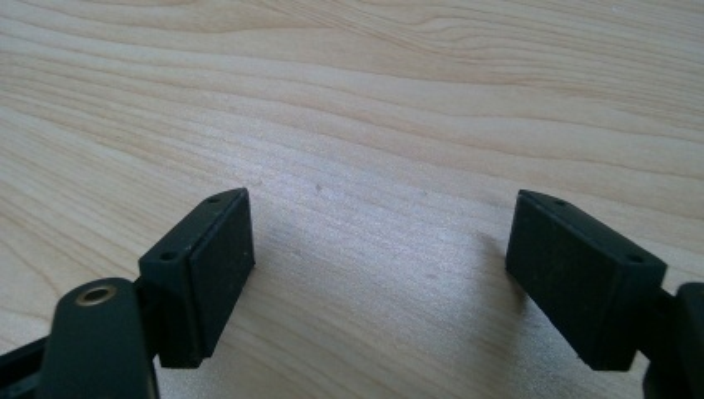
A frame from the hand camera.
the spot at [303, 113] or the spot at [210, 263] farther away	The spot at [303, 113]
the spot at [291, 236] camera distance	14.1 centimeters
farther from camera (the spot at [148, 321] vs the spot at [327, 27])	The spot at [327, 27]
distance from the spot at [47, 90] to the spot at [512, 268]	22.9 centimeters
